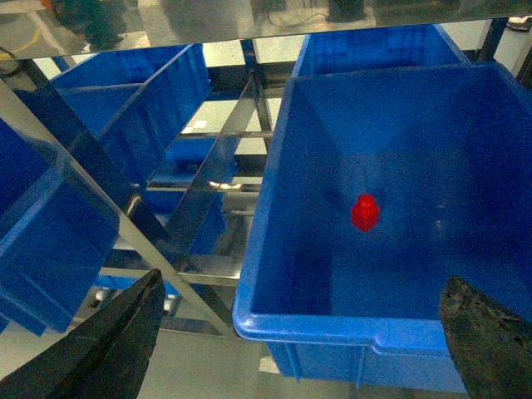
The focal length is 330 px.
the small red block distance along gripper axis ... 14 in.
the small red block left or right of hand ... Right.
